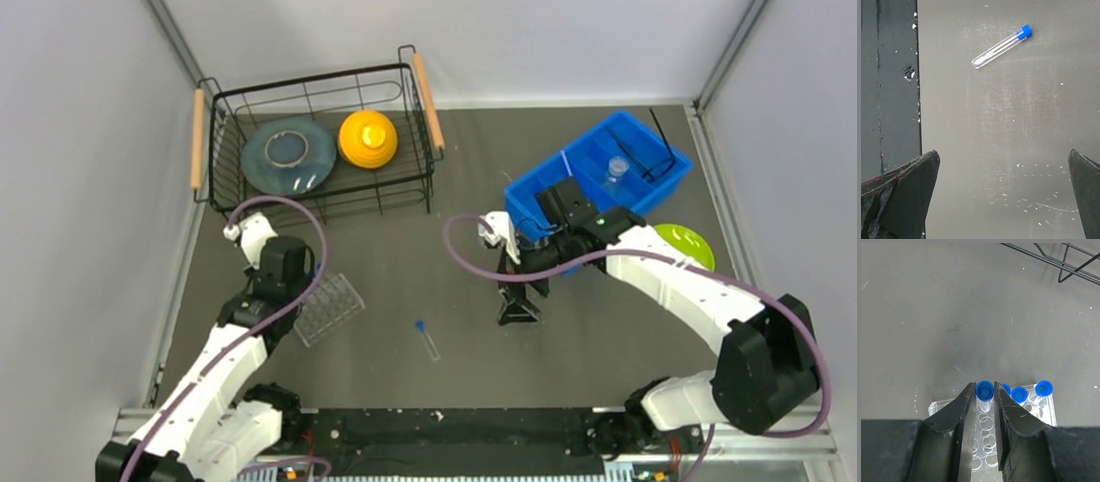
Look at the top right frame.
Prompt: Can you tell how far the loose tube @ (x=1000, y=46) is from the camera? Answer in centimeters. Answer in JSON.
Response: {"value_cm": 27.8}

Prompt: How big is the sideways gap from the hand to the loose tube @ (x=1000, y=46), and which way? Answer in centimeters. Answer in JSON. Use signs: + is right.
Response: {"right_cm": -0.6}

